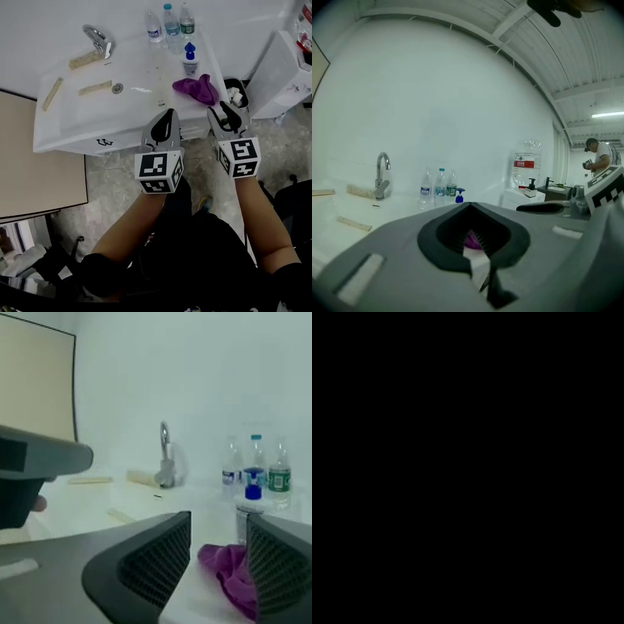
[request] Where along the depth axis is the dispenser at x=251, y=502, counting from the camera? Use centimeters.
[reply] 29.0
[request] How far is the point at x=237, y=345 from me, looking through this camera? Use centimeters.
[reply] 50.3
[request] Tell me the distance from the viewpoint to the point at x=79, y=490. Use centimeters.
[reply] 85.8
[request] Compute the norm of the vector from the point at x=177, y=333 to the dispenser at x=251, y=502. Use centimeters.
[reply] 76.5
